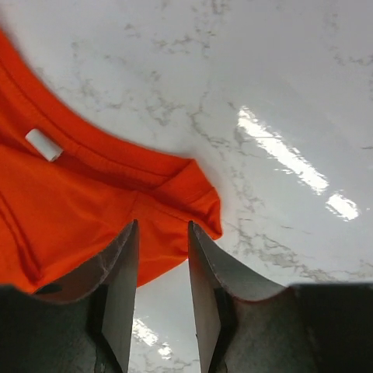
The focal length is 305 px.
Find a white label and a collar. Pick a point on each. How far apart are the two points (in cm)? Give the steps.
White label: at (44, 144), depth ≈ 21.7 cm
Collar: at (99, 159), depth ≈ 21.9 cm
Difference in the image plane ≈ 4.0 cm
Depth difference = 21.9 - 21.7 = 0.2 cm
Straight-line distance = √(difference in the image plane² + depth difference²) = √(4.0² + 0.2²) = 4.0 cm
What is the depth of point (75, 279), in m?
0.082
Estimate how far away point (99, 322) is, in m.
0.066
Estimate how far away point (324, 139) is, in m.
0.197
